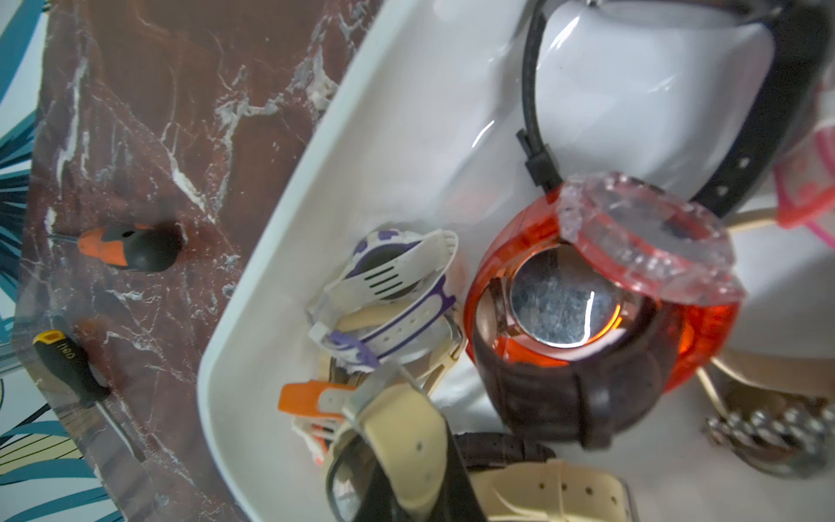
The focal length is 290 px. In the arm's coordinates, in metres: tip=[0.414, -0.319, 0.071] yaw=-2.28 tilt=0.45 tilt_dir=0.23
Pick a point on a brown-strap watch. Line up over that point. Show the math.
Brown-strap watch: at (557, 379)
Spot straight below the gripper: (446, 367)
Error right in the image ≈ 0.037 m
Error up in the image ≈ 0.035 m (measured in the arm's xy plane; from this camera angle, the point appears below the landing spot)
Image right, in the arm's axes = (cos(yaw), sin(yaw)) = (cos(-2.28), sin(-2.28)) = (-0.651, -0.759)
Image up, in the arm's axes = (-sin(yaw), cos(yaw)) = (0.759, -0.651)
Move = error right * image right + error up * image up = 0.037 * (-0.651, -0.759) + 0.035 * (0.759, -0.651) = (0.002, -0.051) m
Target = tip + move = (0.414, -0.319) + (0.002, -0.051) = (0.416, -0.370) m
Length of the move = sqrt(0.002^2 + (-0.051)^2) = 0.051 m
Already lined up (within 0.02 m)? 0.051 >= 0.02, so no
